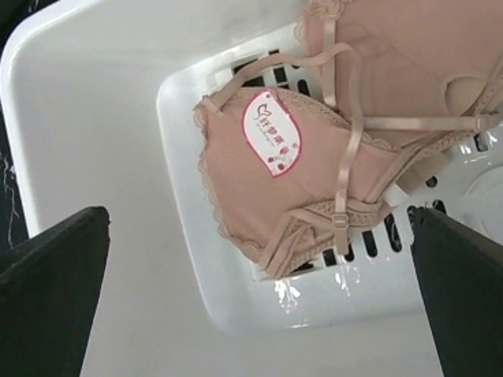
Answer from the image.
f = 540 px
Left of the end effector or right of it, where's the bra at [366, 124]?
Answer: right
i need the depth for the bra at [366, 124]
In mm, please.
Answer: 347 millimeters
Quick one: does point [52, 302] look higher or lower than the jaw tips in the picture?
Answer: lower
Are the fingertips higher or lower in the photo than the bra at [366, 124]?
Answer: lower
